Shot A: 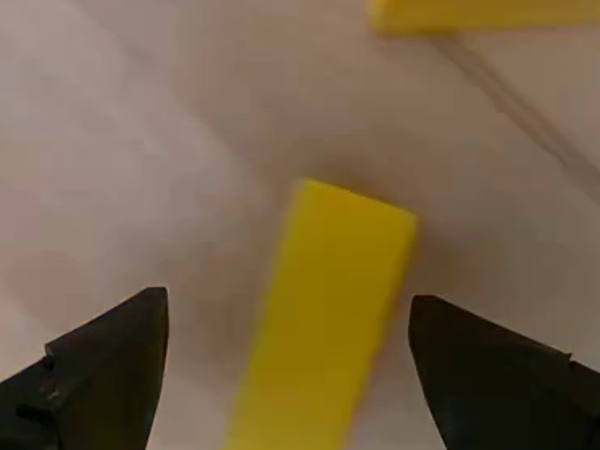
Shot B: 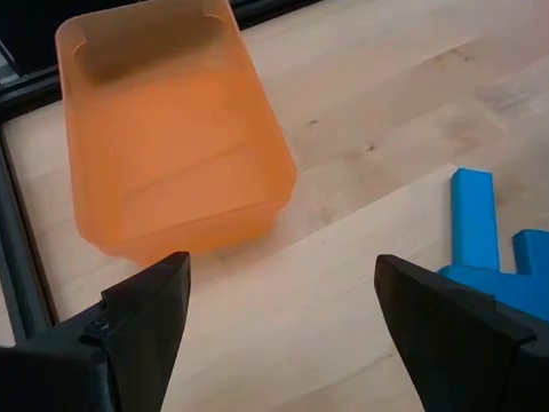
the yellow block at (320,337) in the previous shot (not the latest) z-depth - 11 cm
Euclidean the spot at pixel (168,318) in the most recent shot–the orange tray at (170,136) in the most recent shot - 24 cm
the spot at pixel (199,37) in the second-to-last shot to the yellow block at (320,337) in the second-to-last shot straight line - 7 cm
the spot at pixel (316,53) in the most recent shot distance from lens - 35 cm
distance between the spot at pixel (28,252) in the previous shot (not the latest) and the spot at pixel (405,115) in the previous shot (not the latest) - 9 cm
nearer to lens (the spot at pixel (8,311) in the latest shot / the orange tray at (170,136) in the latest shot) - The spot at pixel (8,311) in the latest shot
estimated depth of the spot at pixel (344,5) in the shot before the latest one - 11 cm
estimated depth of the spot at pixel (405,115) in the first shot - 12 cm
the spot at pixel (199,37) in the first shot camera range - 12 cm
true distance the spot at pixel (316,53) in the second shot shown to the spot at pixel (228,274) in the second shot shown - 22 cm
